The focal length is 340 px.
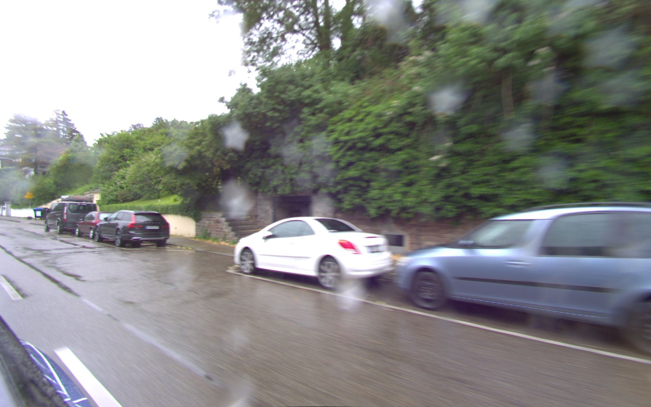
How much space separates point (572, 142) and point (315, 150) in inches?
288

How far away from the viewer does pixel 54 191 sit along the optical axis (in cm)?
4444

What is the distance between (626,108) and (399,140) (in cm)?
495

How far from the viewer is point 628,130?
672 cm

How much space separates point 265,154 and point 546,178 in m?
10.4

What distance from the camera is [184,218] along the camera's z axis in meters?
17.8

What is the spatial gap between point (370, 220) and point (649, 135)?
6.67 m

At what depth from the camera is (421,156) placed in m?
9.75

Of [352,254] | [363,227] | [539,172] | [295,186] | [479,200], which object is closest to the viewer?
[352,254]

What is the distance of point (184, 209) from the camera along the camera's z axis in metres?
17.6

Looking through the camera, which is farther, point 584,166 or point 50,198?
point 50,198

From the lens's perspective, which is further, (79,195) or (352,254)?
(79,195)

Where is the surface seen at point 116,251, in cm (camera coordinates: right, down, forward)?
(-815, 193, 1353)

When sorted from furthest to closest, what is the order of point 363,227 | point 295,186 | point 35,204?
1. point 35,204
2. point 295,186
3. point 363,227

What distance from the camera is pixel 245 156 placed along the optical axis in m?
14.9

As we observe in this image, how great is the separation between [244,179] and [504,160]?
33.8ft

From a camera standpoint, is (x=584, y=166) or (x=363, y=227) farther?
(x=363, y=227)

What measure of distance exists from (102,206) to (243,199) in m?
17.0

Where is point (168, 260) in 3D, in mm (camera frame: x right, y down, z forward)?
(-6142, 2264, 13619)

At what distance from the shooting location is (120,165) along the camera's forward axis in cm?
3730

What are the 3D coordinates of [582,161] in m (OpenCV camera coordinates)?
(5.55, -0.84, 7.17)

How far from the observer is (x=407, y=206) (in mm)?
9987

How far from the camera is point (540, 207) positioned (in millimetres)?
7658
